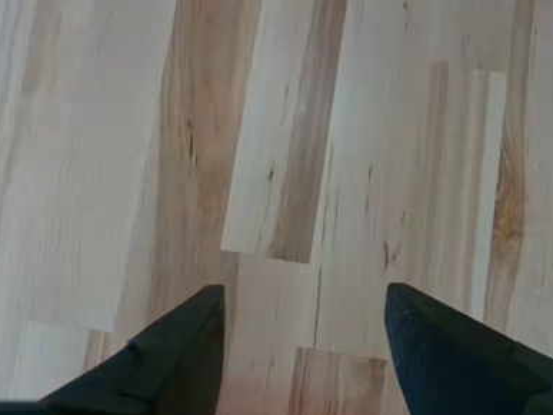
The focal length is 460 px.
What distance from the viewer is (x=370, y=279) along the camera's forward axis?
226 millimetres

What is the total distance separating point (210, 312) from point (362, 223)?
0.154 metres

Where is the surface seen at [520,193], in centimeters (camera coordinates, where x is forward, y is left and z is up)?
(23.5, -12.3, 0.7)

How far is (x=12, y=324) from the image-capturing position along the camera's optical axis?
217 millimetres

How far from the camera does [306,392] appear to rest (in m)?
0.217

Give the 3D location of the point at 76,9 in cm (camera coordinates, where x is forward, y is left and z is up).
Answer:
(24.2, 10.4, 10.3)

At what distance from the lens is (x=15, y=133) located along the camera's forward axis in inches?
9.09

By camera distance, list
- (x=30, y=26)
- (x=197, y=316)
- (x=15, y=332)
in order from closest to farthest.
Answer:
(x=197, y=316), (x=15, y=332), (x=30, y=26)

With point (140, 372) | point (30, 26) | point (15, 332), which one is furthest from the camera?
point (30, 26)

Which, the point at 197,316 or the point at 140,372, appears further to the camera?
the point at 197,316

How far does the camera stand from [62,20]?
0.790 ft

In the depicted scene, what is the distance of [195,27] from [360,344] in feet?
0.591

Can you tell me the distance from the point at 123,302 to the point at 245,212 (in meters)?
0.073

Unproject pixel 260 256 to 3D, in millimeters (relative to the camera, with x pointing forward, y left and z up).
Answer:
(226, 8, -24)

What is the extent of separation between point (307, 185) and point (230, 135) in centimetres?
4.6

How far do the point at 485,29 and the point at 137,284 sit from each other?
0.221m

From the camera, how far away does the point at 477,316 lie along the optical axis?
225mm

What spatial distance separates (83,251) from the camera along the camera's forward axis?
224 mm

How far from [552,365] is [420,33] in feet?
0.705

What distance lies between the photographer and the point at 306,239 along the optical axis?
228mm

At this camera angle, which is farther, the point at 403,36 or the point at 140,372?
the point at 403,36

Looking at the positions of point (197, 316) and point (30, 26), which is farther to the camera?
point (30, 26)

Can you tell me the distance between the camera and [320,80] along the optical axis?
0.241 m
